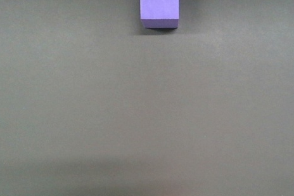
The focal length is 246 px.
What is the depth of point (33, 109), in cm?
47.1
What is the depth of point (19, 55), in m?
0.455
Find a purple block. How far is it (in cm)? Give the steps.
Position in the image: (159, 2)
Opposite edges: (140, 3), (179, 3)
Size in the image = 179 − 140 = 39 px
Real size ≈ 6.1 cm
Depth = focal length × real size ÷ size in the image = 246 × 6.1 ÷ 39 = 38.5 cm
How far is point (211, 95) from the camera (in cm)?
46.9
